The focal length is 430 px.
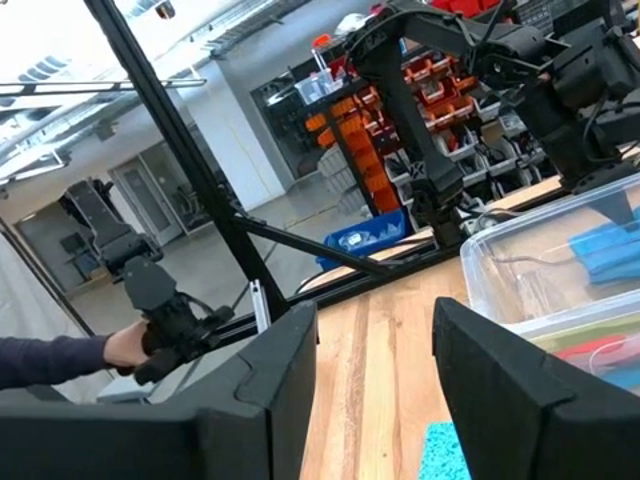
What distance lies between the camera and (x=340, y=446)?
0.481 meters

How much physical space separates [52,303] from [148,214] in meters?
2.926

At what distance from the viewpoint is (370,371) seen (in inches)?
23.00

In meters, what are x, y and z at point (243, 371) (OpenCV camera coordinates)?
(-0.012, 0.021, 0.068)

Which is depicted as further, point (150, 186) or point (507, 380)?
point (150, 186)

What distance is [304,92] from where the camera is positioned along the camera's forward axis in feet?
8.873

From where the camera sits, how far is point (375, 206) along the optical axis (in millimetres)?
2711

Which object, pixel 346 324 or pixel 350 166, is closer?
pixel 346 324

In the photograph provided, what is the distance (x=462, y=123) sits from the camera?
217.6 centimetres

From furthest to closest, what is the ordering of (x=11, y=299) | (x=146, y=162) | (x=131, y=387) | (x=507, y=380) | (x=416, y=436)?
(x=146, y=162) → (x=11, y=299) → (x=131, y=387) → (x=416, y=436) → (x=507, y=380)

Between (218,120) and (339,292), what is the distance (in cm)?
502.3

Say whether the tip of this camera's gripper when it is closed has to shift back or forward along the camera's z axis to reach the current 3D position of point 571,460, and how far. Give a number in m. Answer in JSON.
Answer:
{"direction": "back", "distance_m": 0.056}

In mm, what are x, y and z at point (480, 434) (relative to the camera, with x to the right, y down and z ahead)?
(30, 36, 78)

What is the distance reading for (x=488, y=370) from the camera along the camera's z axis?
74 mm

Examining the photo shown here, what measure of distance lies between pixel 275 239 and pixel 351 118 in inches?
76.01

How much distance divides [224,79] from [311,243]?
5011mm

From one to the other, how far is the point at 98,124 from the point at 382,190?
395.5 cm

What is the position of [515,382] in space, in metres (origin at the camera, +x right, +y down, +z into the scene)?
(0.030, 0.022, 0.065)

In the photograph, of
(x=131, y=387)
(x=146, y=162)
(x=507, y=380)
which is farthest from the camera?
(x=146, y=162)

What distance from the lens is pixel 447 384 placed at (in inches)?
3.67

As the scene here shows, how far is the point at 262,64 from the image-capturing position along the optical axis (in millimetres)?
5185

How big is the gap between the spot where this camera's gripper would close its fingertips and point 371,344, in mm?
554

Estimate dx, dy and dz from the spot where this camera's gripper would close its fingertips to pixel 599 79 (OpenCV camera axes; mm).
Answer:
(276, -185, 325)

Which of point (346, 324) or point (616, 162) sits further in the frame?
point (346, 324)

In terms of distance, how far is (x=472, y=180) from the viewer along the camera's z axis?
2.196m

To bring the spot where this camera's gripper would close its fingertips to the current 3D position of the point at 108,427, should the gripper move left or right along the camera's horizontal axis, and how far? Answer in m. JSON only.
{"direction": "left", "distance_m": 0.030}

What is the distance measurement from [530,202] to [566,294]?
373mm
